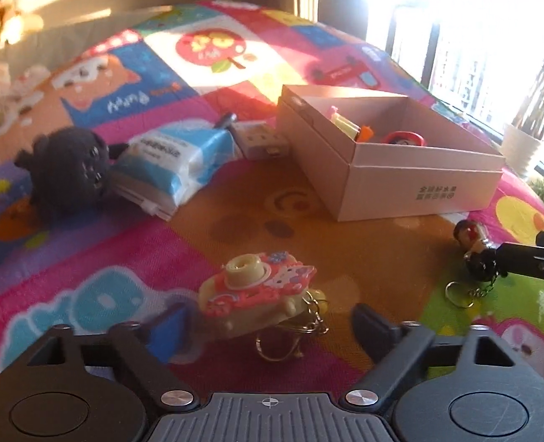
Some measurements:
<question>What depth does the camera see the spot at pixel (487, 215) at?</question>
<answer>~28.7 centimeters.</answer>
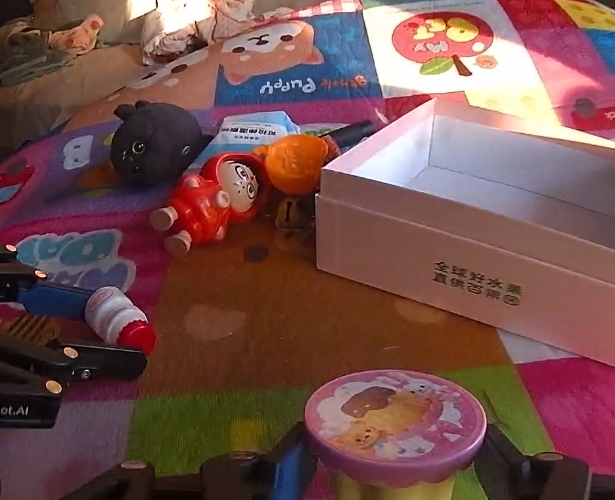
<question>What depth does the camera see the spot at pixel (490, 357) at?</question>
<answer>~23.7 centimeters.</answer>
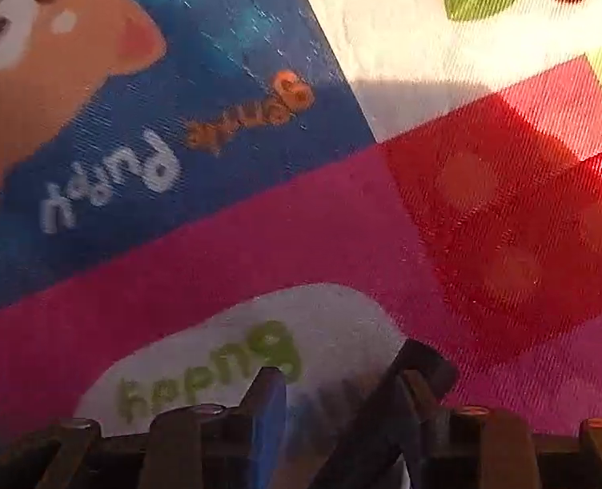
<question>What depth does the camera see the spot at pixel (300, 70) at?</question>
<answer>~23.3 centimeters.</answer>
